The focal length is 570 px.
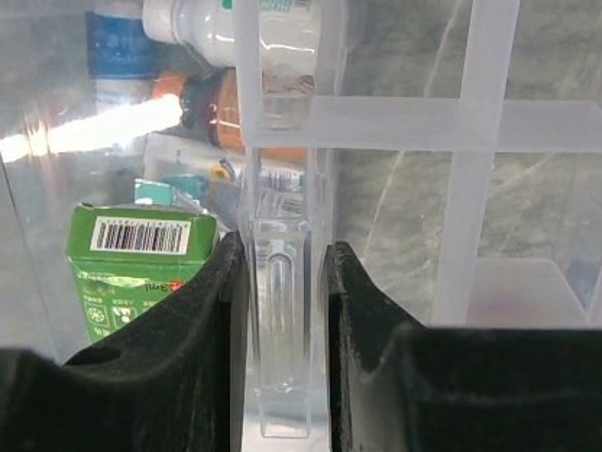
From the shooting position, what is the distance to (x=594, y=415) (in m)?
0.03

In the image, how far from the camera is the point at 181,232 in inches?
5.31

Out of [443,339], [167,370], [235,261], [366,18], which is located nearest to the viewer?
[443,339]

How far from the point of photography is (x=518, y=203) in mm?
318

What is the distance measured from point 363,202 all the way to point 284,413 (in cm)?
18.7

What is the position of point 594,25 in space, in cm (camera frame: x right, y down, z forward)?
(14.9, -10.2, 27.7)

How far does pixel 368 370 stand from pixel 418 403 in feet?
0.07

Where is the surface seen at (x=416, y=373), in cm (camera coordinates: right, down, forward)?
(0.8, 1.0, 4.0)

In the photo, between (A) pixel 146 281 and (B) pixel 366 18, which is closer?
(A) pixel 146 281

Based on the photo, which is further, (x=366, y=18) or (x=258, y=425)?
(x=366, y=18)

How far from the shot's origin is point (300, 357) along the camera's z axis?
0.16 metres

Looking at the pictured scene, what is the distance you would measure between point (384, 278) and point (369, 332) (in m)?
0.27

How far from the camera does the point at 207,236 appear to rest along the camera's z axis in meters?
0.14

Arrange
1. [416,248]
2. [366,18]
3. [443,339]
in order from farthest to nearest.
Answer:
[416,248] → [366,18] → [443,339]

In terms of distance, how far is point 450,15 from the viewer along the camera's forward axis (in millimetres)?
289

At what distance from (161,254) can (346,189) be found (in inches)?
8.44

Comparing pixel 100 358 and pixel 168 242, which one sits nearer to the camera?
pixel 100 358

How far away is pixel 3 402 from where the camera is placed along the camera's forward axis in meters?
0.04

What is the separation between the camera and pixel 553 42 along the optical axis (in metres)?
0.28

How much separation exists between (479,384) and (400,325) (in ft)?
0.18

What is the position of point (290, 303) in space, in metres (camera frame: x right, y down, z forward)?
(-0.003, 0.020, 0.153)

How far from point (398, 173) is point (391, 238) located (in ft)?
0.13

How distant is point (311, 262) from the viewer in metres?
0.15
